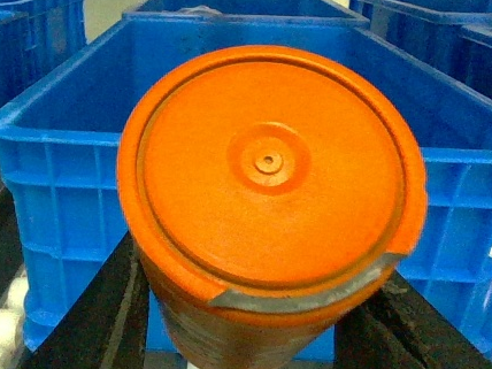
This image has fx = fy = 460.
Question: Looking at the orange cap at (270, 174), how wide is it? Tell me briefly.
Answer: Around 43 mm, I'd say.

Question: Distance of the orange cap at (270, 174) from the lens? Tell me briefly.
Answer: I'd estimate 64 mm.

